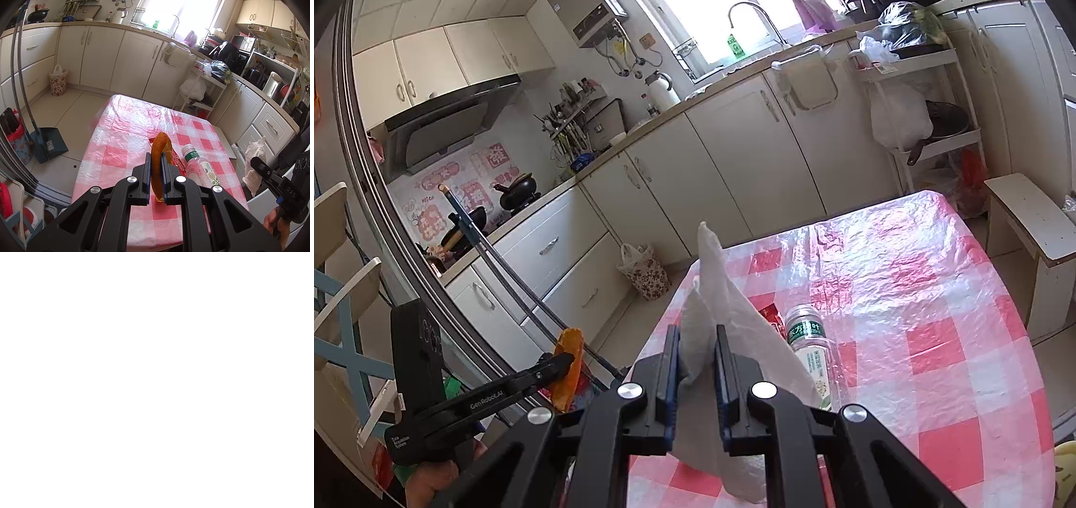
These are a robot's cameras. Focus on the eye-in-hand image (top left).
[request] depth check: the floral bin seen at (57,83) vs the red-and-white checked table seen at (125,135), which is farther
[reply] the floral bin
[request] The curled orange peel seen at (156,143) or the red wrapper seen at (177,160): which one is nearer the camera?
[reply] the curled orange peel
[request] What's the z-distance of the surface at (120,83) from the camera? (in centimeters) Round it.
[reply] 117 centimeters
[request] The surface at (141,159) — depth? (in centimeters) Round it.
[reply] 29 centimeters
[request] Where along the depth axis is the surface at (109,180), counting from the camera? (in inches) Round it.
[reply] 8 inches
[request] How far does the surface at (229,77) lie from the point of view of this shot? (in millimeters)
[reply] 879 millimeters
